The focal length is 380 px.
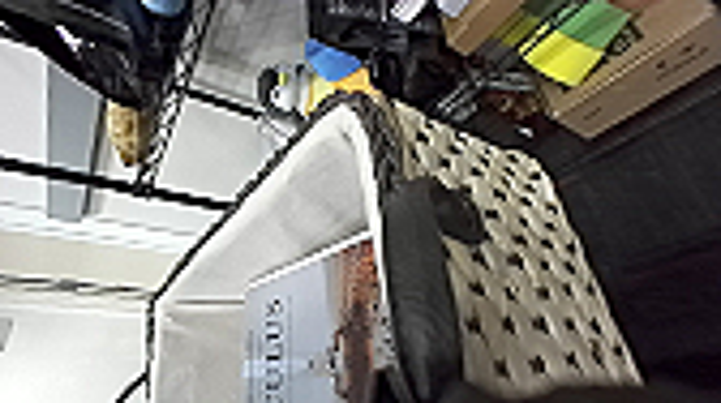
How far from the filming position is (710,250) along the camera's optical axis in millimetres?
755

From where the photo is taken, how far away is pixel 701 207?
0.778 metres

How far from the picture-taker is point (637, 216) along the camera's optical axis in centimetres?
87.3

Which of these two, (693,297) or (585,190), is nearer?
(693,297)

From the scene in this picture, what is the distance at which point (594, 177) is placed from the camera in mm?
968

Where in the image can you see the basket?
(482,259)

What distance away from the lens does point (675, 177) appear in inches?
32.45

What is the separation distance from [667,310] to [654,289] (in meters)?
0.048

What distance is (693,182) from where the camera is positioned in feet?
2.619

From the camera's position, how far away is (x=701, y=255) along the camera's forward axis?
764 mm

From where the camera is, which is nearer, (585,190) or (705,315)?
(705,315)

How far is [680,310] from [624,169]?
338mm

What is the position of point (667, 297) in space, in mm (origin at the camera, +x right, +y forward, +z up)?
(681, 796, -200)

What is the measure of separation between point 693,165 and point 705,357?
397mm

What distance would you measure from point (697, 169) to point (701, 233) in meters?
0.139

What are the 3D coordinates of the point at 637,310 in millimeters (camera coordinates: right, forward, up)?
(646, 836, -239)

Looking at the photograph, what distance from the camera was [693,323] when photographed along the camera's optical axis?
0.756m
